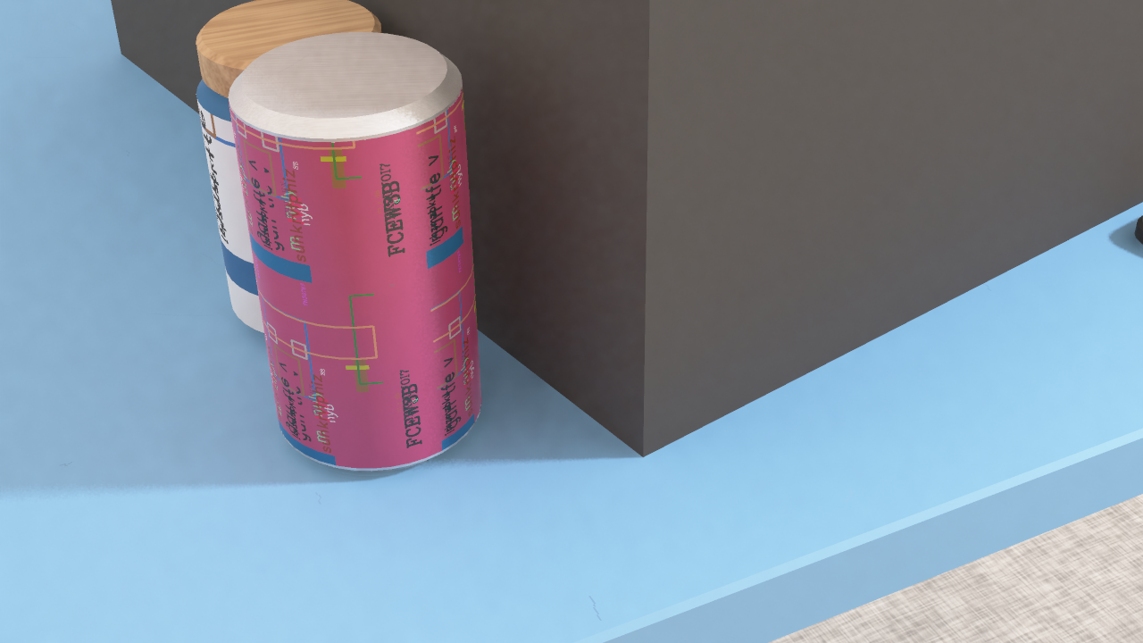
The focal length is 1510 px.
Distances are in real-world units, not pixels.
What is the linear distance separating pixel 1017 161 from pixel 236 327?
0.284 metres

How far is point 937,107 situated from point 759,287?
0.085m

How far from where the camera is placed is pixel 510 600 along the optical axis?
1.392 ft

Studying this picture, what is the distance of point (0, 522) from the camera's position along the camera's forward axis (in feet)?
1.492

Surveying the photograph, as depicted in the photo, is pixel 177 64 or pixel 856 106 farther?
pixel 177 64

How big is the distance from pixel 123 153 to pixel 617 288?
296 mm

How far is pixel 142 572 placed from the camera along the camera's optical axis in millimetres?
436

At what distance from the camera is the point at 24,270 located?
57.5cm

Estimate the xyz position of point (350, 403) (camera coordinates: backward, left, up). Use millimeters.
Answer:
(-452, 66, -24)

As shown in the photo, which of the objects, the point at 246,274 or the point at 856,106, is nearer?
the point at 856,106

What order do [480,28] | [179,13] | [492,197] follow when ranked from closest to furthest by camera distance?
[480,28]
[492,197]
[179,13]

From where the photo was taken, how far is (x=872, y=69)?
1.513 ft

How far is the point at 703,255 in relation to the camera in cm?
45.1

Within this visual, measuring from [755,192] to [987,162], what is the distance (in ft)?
0.375

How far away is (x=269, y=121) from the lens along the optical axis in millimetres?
408

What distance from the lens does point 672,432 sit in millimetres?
480

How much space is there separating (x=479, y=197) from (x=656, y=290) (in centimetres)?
8.6

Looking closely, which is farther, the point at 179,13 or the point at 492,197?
the point at 179,13

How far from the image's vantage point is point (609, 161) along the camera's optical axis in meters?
0.433

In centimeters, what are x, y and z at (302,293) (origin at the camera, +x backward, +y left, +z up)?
(-43.4, 7.7, 0.8)

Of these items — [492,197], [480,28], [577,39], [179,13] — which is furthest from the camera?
[179,13]

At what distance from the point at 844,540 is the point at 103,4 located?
0.533 meters

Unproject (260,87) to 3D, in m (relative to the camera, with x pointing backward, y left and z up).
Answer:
(-0.421, 0.087, 0.065)
